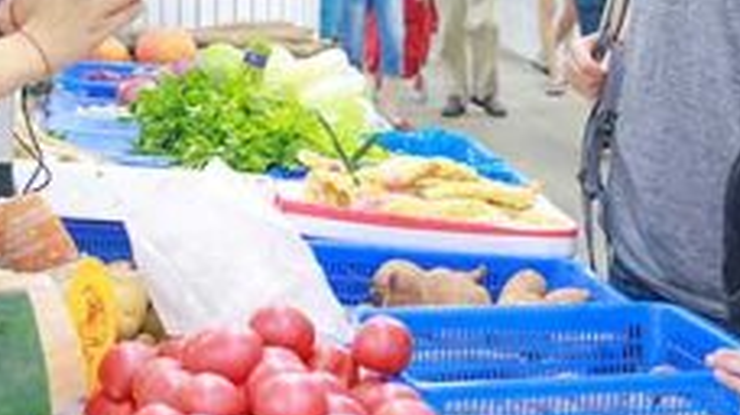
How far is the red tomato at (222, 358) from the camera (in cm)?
227.9
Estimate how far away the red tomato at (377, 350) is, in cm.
251.2
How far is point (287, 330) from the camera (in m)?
2.43
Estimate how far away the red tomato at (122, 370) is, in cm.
242.6
